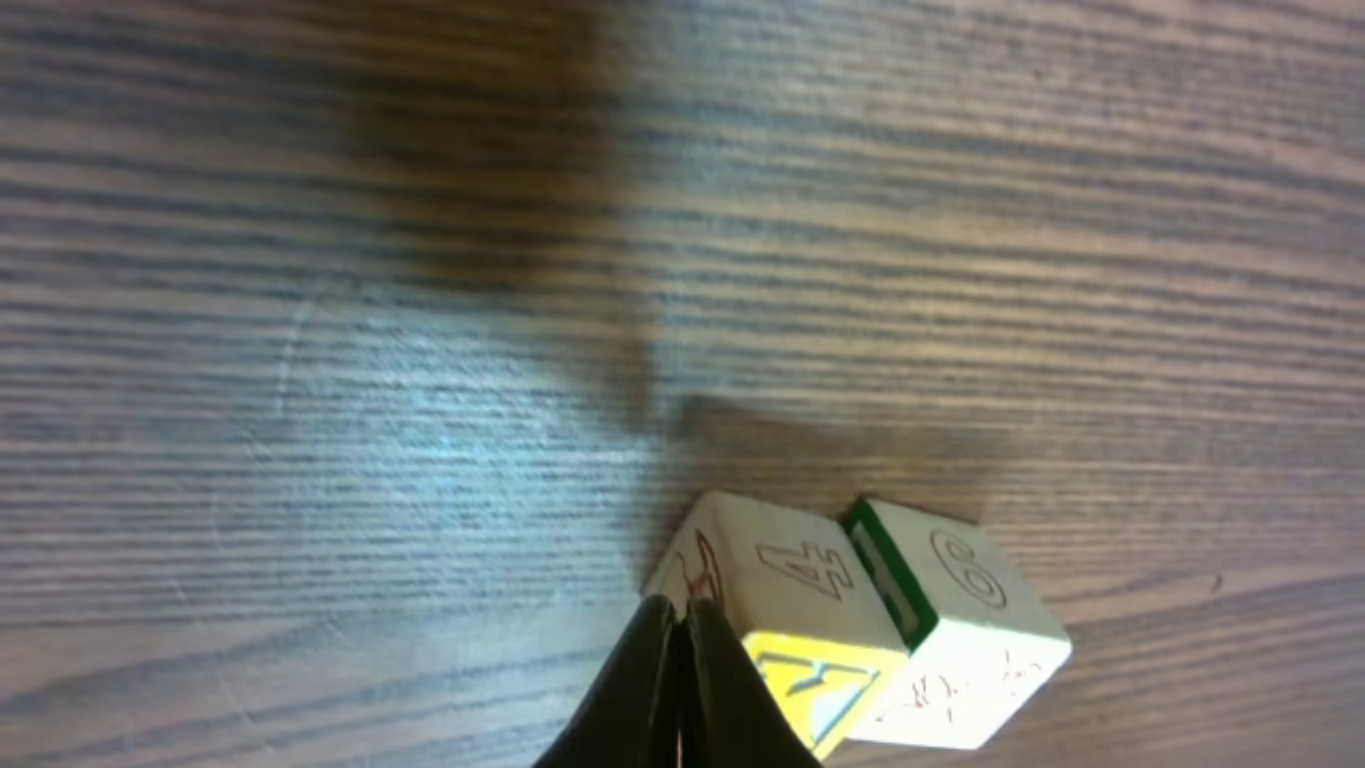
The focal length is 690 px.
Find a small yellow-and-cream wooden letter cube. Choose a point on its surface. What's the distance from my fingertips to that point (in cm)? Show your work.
Where the fingertips would meet: pixel (675, 635), depth ≈ 9.5 cm
Small yellow-and-cream wooden letter cube: pixel (760, 555), depth ≈ 11.0 cm
Ahead = object depth - fingertip depth = 11.0 - 9.5 = 1.5 cm
Right of the fingertips ≈ 1.4 cm
Down from the fingertips ≈ -0.7 cm
Straight-line distance = sqrt(ahead^2 + right^2 + down^2) = sqrt(1.5^2 + 1.4^2 + (-0.7)^2) = 2.2 cm
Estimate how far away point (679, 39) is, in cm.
8.3
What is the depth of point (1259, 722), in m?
0.212
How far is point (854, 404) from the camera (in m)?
0.117
